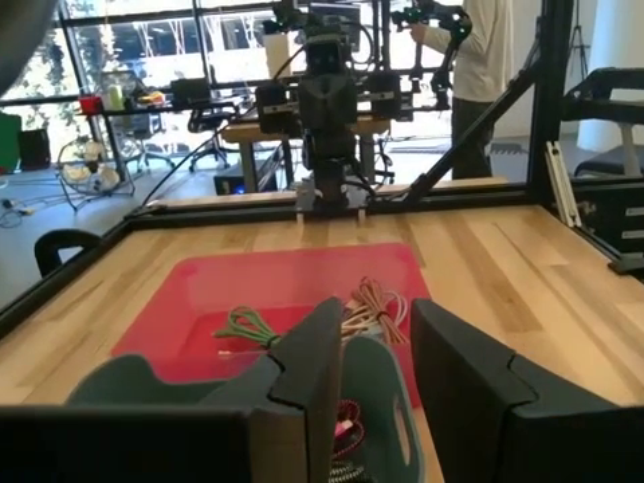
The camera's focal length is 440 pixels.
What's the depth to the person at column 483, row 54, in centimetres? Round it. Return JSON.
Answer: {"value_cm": 209}
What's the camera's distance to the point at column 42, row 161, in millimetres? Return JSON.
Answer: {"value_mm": 4827}
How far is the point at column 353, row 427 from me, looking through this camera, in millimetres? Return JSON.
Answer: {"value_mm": 293}
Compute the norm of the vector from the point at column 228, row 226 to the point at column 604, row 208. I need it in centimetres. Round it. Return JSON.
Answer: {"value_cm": 68}
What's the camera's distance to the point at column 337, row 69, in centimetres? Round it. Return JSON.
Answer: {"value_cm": 57}
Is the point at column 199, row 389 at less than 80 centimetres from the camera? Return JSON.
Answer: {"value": true}
